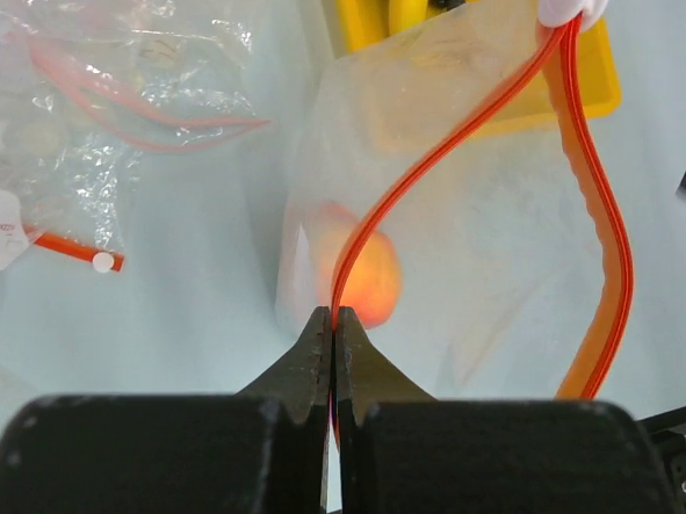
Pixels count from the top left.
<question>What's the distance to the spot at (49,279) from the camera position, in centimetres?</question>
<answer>36.1 cm</answer>
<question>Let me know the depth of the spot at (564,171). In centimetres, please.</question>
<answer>47.3 cm</answer>
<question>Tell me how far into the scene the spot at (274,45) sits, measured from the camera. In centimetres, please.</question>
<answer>41.5 cm</answer>
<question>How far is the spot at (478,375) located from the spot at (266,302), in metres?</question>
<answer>0.217 m</answer>
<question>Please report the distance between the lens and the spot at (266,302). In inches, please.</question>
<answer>15.8 in</answer>
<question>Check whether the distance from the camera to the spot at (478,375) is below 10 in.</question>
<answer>Nope</answer>
